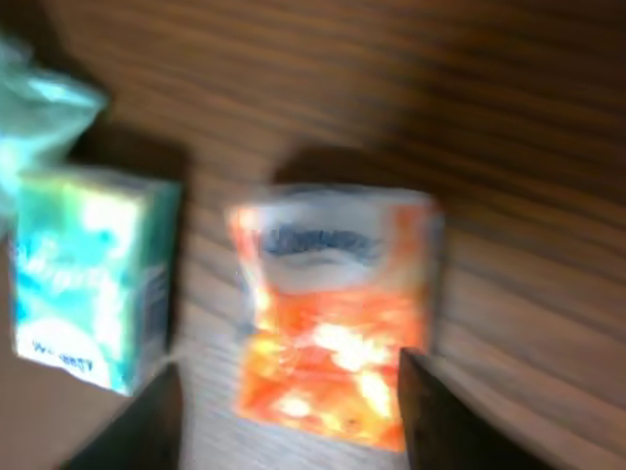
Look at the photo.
> Once the picture is given a quarter turn to the right, is the teal tissue pack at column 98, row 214 positioned higher or lower than the packet at column 333, row 242?
higher
> From the camera's view, to catch the packet at column 333, row 242 before it topples sideways into the teal tissue pack, put the support on its left or right side?
left
